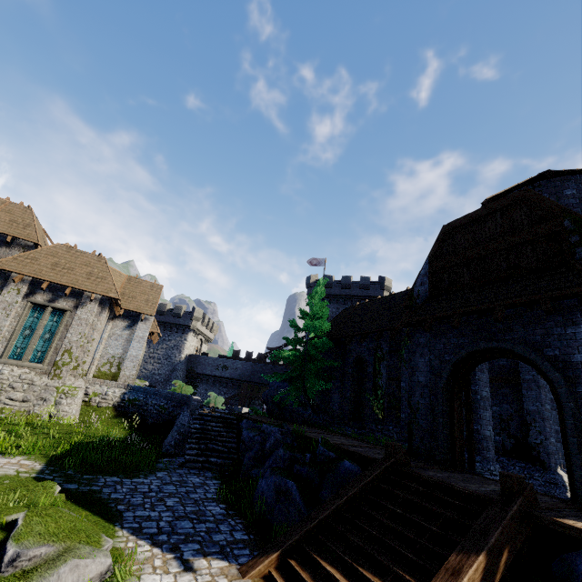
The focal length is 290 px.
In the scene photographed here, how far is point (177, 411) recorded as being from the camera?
1755cm

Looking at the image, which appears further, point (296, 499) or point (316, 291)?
point (316, 291)

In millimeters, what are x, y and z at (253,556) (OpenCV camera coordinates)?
(-781, 5506, 6023)

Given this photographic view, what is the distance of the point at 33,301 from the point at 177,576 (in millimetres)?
19196

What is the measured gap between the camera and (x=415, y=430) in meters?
10.6

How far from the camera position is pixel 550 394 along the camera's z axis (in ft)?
50.3

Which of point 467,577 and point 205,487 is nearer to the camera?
point 467,577

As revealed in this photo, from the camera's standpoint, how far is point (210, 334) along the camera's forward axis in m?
51.6

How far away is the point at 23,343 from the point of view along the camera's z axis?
1744cm

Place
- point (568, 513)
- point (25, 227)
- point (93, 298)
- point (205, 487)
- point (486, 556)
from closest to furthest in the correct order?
point (486, 556) < point (568, 513) < point (205, 487) < point (93, 298) < point (25, 227)

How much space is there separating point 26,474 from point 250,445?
24.0 ft

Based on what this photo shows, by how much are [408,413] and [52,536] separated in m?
10.5

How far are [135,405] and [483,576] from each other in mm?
19816

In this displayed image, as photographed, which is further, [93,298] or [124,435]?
[93,298]

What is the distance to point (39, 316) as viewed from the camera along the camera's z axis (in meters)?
18.1

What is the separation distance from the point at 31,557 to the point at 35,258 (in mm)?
19929

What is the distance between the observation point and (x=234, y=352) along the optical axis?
44.0 metres

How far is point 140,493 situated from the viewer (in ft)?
28.8

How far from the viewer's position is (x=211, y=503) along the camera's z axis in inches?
349

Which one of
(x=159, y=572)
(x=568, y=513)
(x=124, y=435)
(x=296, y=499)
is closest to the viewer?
(x=159, y=572)

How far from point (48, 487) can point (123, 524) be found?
2.46 m

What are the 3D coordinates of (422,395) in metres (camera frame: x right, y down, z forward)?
(4.84, 3.84, 10.73)

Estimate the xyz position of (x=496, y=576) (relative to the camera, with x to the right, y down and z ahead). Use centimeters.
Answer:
(328, 455, 463)
